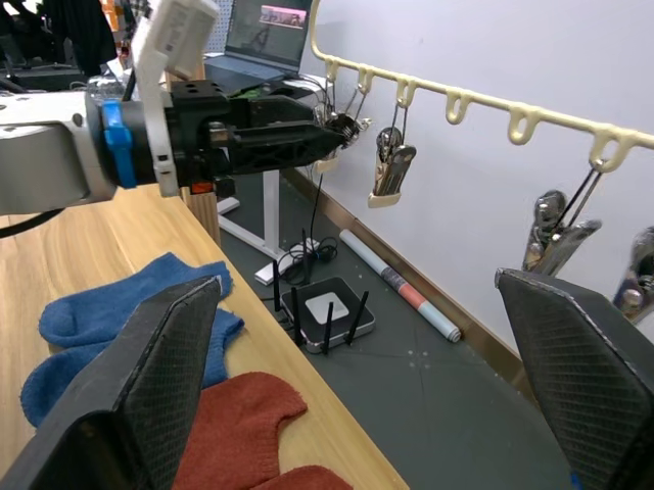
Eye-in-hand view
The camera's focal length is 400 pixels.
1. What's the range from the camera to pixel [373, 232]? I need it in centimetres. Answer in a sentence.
Pixel [373, 232] is at a depth of 151.4 cm.
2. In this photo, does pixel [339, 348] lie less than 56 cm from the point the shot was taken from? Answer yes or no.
No
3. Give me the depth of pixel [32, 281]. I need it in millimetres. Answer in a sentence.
The depth of pixel [32, 281] is 420 mm.
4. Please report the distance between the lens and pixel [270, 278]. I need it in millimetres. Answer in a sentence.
In camera coordinates, pixel [270, 278] has a depth of 1347 mm.
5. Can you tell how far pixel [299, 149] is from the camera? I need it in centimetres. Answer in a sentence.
The camera sees pixel [299, 149] at a depth of 22.9 cm.
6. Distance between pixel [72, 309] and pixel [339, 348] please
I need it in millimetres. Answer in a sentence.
The distance of pixel [72, 309] from pixel [339, 348] is about 859 mm.
